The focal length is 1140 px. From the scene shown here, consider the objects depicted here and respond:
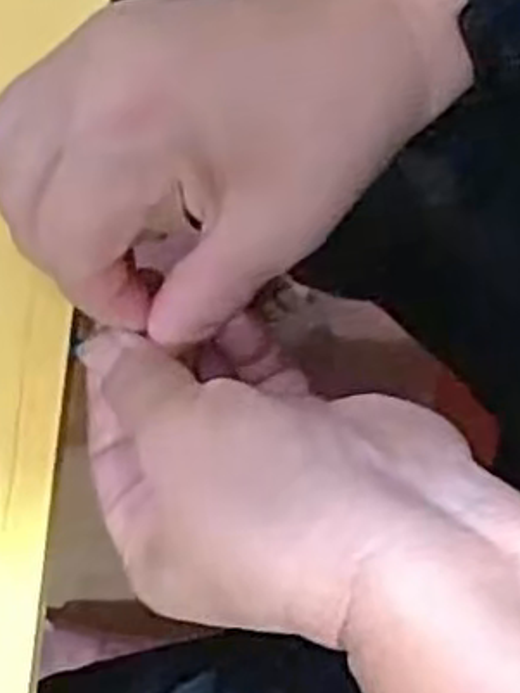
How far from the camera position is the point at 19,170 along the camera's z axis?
11.37 inches

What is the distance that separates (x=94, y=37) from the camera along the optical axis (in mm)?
276

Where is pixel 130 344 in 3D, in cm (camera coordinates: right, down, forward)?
(-3.5, 0.0, 30.7)

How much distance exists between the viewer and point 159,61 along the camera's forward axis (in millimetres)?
263

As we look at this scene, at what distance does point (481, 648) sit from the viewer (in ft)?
0.78

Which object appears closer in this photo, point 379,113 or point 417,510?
point 417,510

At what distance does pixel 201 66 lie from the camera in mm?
261

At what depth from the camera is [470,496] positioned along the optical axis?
26.4cm

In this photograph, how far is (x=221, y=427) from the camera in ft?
0.88

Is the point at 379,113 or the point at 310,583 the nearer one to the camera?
the point at 310,583

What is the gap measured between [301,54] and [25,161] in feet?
0.25

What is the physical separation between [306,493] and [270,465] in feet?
0.04

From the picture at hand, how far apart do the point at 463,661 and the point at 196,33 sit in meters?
0.15

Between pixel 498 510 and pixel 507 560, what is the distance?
0.045 feet

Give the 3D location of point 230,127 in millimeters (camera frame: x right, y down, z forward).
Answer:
(-7, -52, 269)

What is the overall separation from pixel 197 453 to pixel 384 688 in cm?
6.7

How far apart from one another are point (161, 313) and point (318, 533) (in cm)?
8.5

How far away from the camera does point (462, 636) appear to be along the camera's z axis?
0.782ft

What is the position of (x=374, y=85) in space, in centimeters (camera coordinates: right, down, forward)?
(2.8, -6.3, 27.8)

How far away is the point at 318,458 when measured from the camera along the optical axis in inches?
10.19
